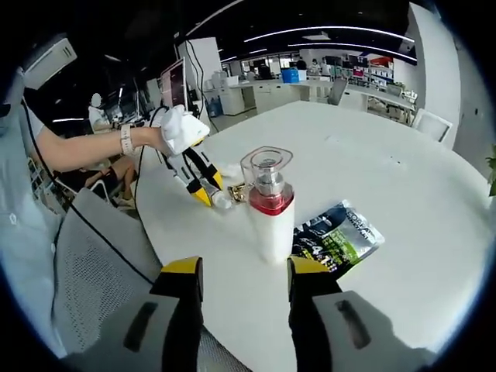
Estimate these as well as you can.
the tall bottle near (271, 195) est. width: 44 millimeters
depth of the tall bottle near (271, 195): 140 millimeters
